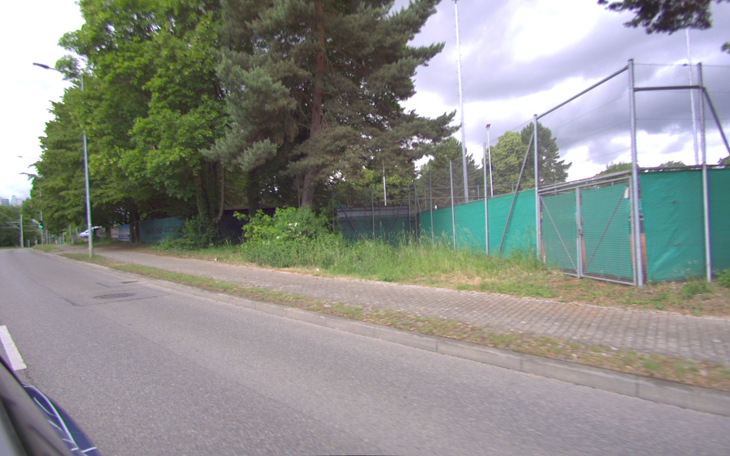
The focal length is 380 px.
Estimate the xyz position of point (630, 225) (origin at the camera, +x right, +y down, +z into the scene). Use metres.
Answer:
(5.04, -0.03, 7.03)

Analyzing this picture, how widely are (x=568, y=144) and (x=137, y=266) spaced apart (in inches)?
601

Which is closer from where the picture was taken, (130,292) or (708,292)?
(708,292)

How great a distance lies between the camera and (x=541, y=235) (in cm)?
977

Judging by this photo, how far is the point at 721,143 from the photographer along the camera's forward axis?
274 inches

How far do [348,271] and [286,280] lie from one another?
1784mm

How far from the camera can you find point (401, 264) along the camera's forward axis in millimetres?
11673

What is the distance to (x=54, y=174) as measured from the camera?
28564 mm

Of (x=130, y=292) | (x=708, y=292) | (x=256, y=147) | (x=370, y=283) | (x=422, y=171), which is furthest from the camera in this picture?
(x=422, y=171)

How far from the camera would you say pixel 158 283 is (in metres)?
10.8

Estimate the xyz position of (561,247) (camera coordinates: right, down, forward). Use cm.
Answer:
(479, 48, 900)

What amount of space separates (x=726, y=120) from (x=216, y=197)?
2136cm

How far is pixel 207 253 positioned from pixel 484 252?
1302 cm

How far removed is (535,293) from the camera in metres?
6.89

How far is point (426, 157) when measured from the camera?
15.2 metres

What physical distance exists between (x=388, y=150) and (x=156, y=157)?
9.17 meters

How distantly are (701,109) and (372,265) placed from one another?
7.45 metres

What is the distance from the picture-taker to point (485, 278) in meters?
8.57

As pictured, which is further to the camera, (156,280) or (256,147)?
(256,147)

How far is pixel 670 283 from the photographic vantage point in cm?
664

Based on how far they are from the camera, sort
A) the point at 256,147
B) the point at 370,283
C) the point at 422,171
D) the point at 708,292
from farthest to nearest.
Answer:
the point at 422,171
the point at 256,147
the point at 370,283
the point at 708,292

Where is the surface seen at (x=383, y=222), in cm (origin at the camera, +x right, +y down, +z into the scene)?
(151, -26, 2334)

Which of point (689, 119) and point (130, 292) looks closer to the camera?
point (689, 119)
